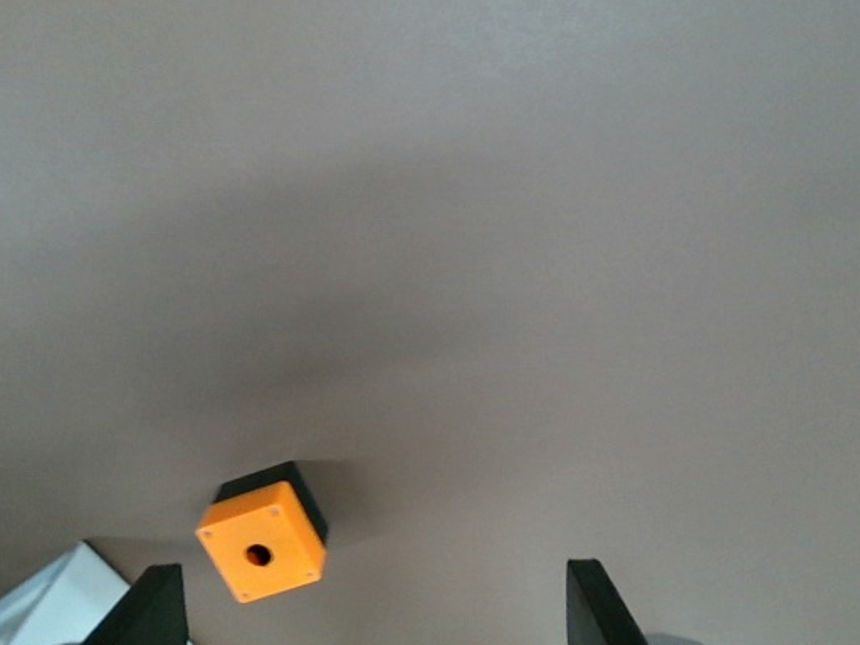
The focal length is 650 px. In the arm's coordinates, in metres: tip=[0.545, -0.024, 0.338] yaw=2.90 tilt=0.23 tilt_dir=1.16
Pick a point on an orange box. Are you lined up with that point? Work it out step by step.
Orange box: pixel (264, 529)
Going straight down, the gripper lands at: (417, 259)
Gap right in the image ≈ -0.117 m
Gap up in the image ≈ -0.197 m
Image right, in the arm's axes = (cos(yaw), sin(yaw)) = (cos(2.90), sin(2.90)) = (-0.971, 0.239)
Image up, in the arm's axes = (-sin(yaw), cos(yaw)) = (-0.239, -0.971)
Move = gap right · image right + gap up · image up = -0.117 · (-0.971, 0.239) + (-0.197) · (-0.239, -0.971) = (0.161, 0.163) m
Target = tip + move = (0.545, -0.024) + (0.161, 0.163) = (0.706, 0.139) m
Length of the move = √(0.161² + 0.163²) = 0.229 m
Lined up (within 0.02 m)? 0.229 ≥ 0.02, so no
